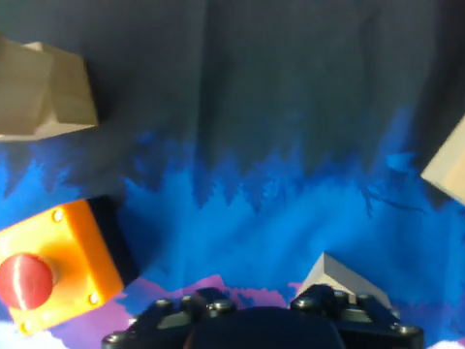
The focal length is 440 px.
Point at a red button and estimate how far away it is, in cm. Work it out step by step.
Position in the image: (46, 267)
Endpoints: (23, 253), (23, 309)
Span in the image = 309 - 253 = 56 px
Actual span: about 3.7 cm
Distance from the camera = focal length * actual span / span in the image = 440 * 3.7 / 56 = 29.1 cm
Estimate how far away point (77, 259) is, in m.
0.310
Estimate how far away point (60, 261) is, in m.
0.311
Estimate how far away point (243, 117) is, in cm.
35.4
